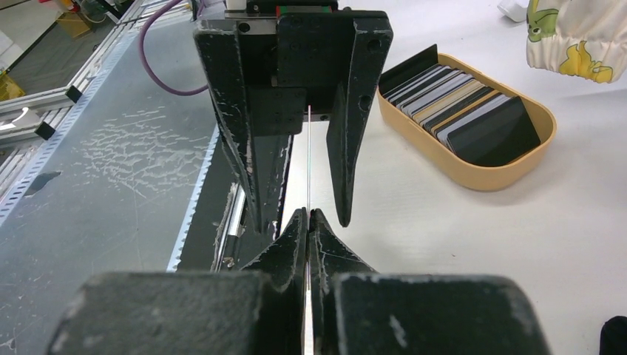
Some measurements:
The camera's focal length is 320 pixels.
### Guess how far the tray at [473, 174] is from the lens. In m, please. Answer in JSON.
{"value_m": 0.292}

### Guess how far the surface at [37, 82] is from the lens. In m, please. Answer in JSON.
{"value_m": 2.984}

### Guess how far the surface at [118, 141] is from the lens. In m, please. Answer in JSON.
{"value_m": 0.538}

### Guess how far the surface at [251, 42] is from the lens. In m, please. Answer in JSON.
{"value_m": 0.179}

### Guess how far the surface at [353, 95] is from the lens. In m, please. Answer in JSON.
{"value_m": 0.183}

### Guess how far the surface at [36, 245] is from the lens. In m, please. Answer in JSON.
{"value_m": 0.443}

